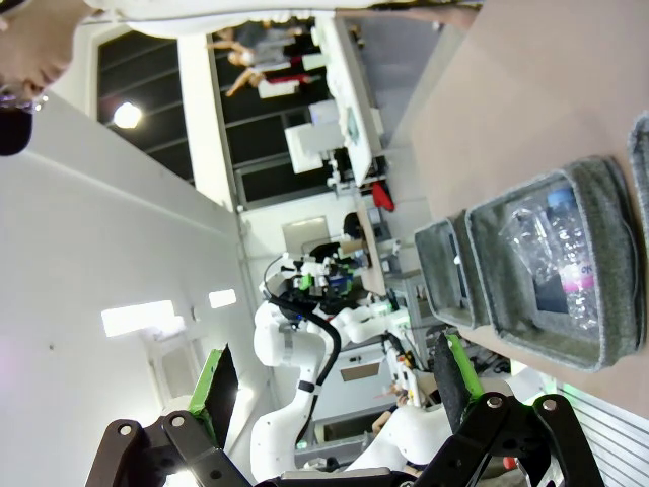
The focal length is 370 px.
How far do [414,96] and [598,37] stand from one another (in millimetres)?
2945

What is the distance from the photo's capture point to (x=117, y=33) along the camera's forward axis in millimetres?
4870

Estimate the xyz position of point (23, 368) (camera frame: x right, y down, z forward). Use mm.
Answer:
(-1357, 522, 1250)

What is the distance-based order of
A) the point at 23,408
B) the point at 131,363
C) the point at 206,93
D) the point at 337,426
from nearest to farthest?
the point at 23,408
the point at 131,363
the point at 337,426
the point at 206,93

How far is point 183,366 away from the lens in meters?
2.909

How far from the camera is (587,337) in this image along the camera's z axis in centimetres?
39.0

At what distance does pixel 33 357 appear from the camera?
4.408ft

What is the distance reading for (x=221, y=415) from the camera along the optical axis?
0.415 ft

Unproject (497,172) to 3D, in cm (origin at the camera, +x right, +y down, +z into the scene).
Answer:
(30.7, -14.2, 58.4)

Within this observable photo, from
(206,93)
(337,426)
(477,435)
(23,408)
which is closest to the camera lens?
(477,435)

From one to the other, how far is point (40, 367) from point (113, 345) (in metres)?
0.691

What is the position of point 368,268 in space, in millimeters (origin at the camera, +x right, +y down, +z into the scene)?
(337, 95, 2570)

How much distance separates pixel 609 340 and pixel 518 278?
0.283 metres

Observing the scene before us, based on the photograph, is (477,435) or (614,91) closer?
(477,435)

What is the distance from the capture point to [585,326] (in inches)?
14.15

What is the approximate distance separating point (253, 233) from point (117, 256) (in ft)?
12.043

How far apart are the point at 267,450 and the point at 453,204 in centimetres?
73.5

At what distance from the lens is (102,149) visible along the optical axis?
7.885 ft

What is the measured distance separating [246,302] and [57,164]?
3.978 metres

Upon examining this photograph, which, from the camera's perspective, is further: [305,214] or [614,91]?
[305,214]

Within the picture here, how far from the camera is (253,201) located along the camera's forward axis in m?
6.030

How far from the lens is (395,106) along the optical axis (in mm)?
3476

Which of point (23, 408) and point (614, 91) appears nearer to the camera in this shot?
point (614, 91)
